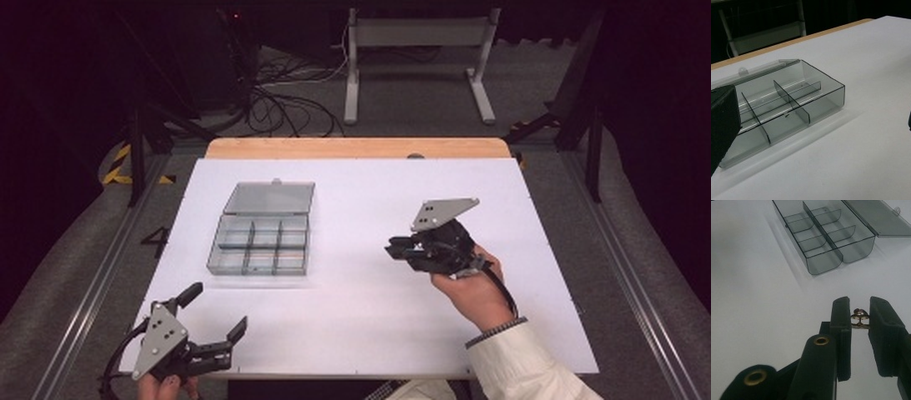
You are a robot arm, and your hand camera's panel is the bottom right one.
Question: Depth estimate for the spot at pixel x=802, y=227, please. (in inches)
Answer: Roughly 14.3 inches.

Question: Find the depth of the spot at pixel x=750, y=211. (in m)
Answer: Around 0.425 meters.

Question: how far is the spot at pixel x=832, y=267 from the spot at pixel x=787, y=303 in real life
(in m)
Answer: Roughly 0.095 meters in a straight line.

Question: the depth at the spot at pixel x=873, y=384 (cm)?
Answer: It's about 20.7 centimeters away.

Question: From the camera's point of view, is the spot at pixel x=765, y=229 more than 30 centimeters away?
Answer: yes

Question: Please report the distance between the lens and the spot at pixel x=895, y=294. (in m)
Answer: That's 0.273 meters.

